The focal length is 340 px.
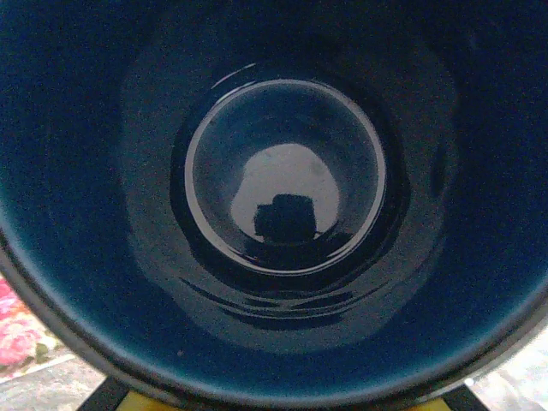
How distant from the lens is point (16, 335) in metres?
0.239

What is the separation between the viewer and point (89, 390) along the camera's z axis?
0.782 feet

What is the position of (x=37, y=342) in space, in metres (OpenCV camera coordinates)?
(-0.174, 0.098, 0.240)

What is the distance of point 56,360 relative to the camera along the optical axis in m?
0.241

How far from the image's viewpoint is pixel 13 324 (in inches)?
9.47

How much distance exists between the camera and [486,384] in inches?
11.87

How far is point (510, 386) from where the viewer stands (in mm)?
306

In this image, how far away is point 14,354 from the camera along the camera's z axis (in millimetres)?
235

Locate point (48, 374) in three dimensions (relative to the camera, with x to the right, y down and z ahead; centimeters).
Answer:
(-16.4, 12.0, 23.7)

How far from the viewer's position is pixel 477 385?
0.981 ft

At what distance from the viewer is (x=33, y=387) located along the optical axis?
0.765 ft
